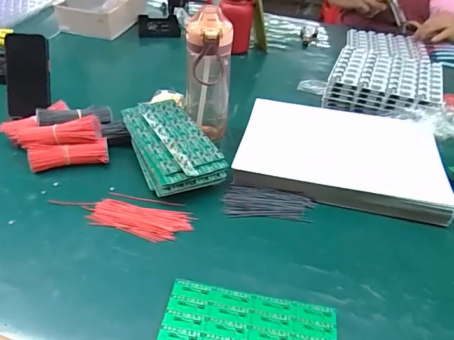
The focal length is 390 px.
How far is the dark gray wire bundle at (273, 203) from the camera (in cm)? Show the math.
Edge pixels: (221, 198), (312, 208)
True span ≈ 13.9 cm
Apparent span = √((312 − 221)² + (208 − 198)²) = 92 px
Depth = focal length × true span / apparent span = 390 × 13.9 / 92 = 58.9 cm
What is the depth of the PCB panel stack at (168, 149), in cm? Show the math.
Edge pixels: (159, 102), (193, 190)
True span ≈ 15.6 cm
Apparent span = √((193 − 159)² + (190 − 102)²) = 94 px
Depth = focal length × true span / apparent span = 390 × 15.6 / 94 = 64.7 cm
